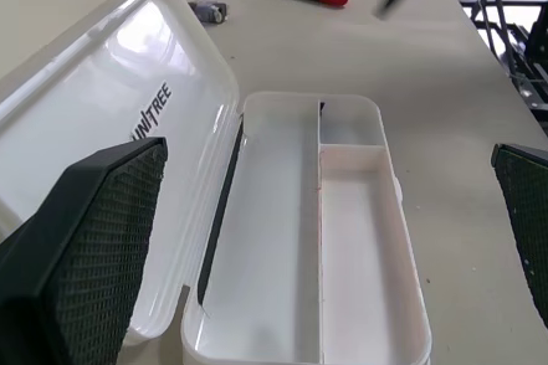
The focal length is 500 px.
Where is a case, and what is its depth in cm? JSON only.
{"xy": [278, 224], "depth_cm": 24.3}
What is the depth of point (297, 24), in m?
0.497
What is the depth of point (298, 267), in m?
0.219
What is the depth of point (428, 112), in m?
0.351
